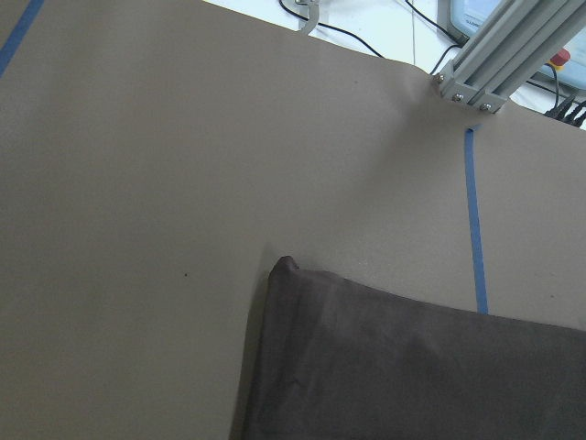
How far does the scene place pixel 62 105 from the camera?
310mm

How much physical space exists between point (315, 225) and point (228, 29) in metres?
0.202

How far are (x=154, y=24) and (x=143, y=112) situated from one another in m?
0.094

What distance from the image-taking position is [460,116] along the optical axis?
429mm

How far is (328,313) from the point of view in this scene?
302 mm

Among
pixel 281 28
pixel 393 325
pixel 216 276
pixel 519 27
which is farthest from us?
pixel 281 28

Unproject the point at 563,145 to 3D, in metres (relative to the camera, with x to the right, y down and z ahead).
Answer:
(0.293, -0.084, 0.460)

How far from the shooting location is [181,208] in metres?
0.304

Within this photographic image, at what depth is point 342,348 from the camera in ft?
0.966

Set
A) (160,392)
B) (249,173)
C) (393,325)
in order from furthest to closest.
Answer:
(249,173) → (393,325) → (160,392)

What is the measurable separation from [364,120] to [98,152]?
0.226 metres

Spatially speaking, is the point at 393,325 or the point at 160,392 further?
the point at 393,325

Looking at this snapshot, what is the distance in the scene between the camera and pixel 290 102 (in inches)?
14.75

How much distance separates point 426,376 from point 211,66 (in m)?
0.300

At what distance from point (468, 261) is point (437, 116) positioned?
5.93 inches

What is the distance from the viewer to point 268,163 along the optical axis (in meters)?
0.342

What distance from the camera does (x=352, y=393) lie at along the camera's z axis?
0.283 metres

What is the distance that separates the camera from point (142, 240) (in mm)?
286

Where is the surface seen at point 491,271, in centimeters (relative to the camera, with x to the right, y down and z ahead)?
(16.7, 4.2, 36.1)

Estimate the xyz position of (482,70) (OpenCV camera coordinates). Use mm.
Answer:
(176, -142, 397)

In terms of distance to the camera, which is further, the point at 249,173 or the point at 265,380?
the point at 249,173

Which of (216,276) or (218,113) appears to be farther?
(218,113)

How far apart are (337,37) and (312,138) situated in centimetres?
29.0
